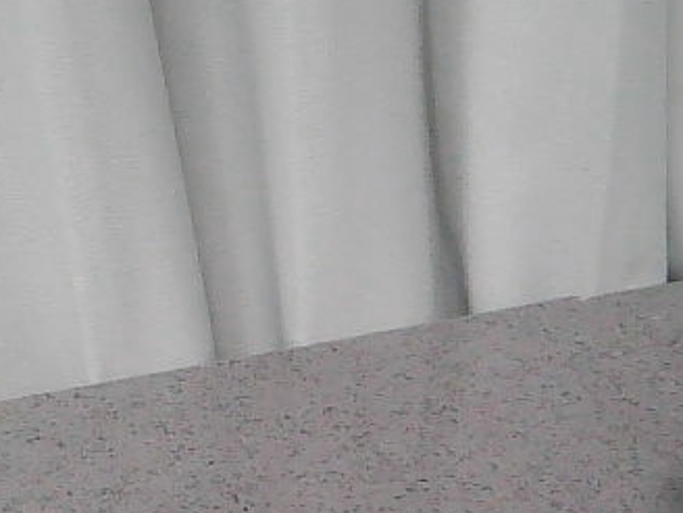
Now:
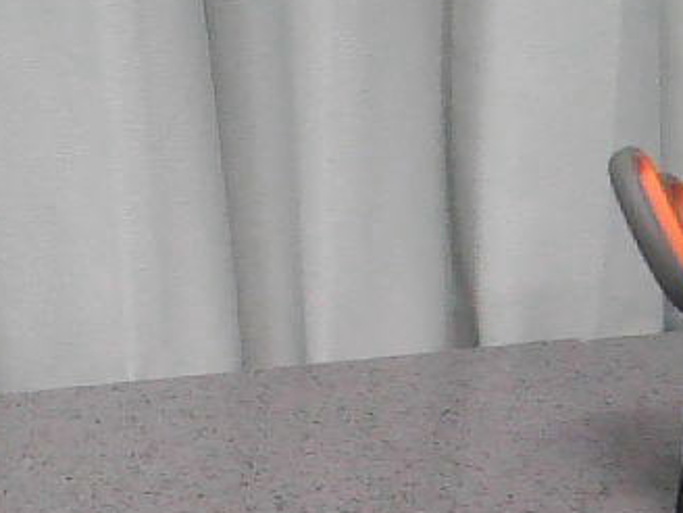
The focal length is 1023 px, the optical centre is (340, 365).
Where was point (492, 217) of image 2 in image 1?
[483, 176]
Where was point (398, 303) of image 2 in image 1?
[383, 276]
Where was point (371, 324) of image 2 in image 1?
[354, 300]
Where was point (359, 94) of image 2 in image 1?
[330, 53]
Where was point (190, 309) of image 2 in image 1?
[153, 304]
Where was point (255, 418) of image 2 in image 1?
[234, 428]
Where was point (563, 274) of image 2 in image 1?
[561, 232]
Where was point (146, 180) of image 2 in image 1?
[92, 171]
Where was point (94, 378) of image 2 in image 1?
[52, 381]
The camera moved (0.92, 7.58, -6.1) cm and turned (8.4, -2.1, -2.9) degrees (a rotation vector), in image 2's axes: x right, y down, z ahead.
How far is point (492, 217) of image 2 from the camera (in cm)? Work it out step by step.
In image 1: (483, 176)
Lens distortion: small
Corrected for the turn = (483, 176) rotated by (-8.4, 2.1, 2.9) degrees = (524, 336)
Shift in y = 336 − 217 = 119 px
Pixels from centre = 336 − 365 = -29 px
Depth = (focal length × move down − pixels from centre × move ahead) / shift = (1023 × 7.58 − (-29) × (-6.1)) / 119 = (7754.34 − 176.9) / 119 = 7577.44 / 119 = 63.7 cm
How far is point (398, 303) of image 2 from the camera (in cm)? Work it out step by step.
In image 1: (383, 276)
Lens distortion: small
Corrected for the turn = (383, 276) rotated by (-8.4, 2.1, 2.9) degrees = (421, 429)
Shift in y = 429 − 303 = 126 px
Pixels from centre = 429 − 365 = 64 px
Depth = (focal length × move down − pixels from centre × move ahead) / shift = (1023 × 7.58 − 64 × (-6.1)) / 126 = (7754.34 − (-390.4)) / 126 = 8144.74 / 126 = 64.6 cm
